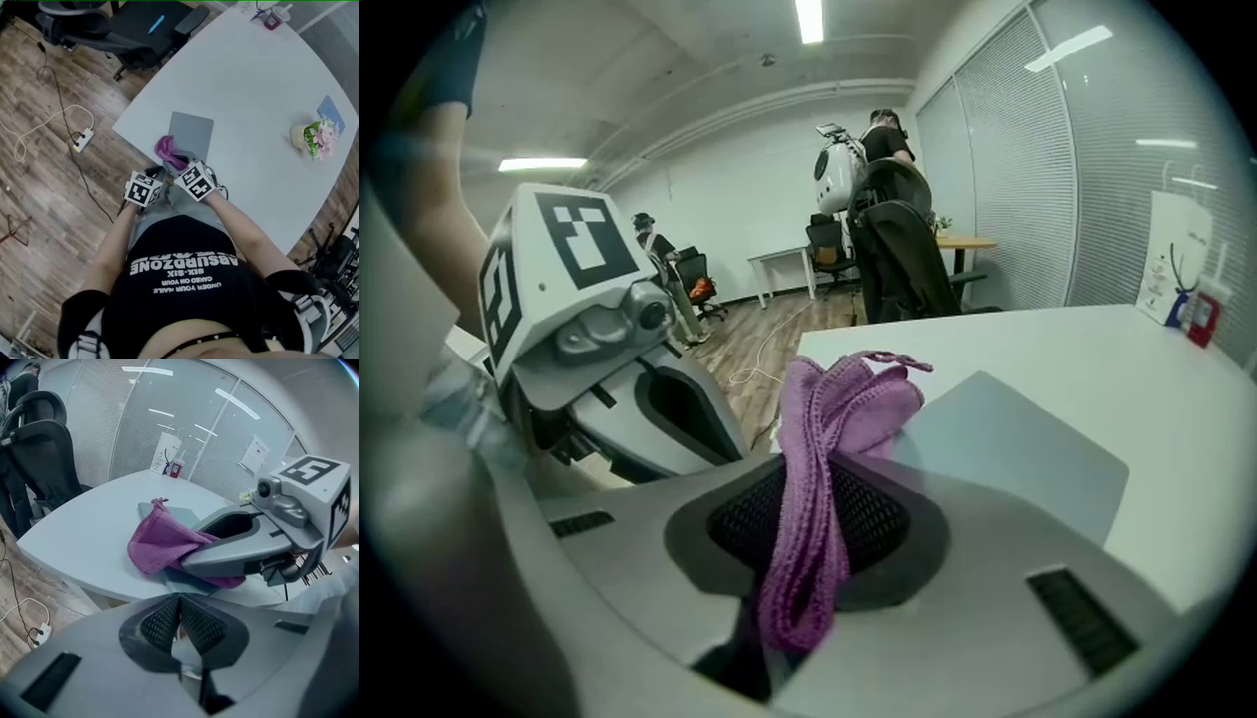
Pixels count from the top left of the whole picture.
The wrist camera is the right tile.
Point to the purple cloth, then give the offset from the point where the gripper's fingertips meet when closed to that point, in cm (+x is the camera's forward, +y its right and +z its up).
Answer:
(831, 422), offset (0.3, 1.7, 1.6)

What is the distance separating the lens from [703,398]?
0.423 ft

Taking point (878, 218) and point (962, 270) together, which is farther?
point (962, 270)

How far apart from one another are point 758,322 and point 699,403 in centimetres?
263.9

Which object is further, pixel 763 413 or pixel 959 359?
pixel 763 413

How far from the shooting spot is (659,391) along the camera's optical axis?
11.6 centimetres

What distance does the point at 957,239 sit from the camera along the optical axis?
133.3cm

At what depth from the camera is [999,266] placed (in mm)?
1447

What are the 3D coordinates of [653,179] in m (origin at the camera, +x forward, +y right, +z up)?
(2.628, -2.818, 3.107)

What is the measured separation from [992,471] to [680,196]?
452.7cm

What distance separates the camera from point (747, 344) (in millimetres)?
2198

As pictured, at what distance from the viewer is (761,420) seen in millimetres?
1277

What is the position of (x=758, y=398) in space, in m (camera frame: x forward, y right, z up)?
(1.445, -0.365, -0.321)

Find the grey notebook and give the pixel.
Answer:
(1003,449)

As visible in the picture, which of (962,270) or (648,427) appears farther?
(962,270)

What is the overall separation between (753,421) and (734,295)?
2.874m

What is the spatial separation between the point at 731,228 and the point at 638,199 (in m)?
2.166

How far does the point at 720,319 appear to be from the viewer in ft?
10.052

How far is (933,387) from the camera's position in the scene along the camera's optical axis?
0.592ft
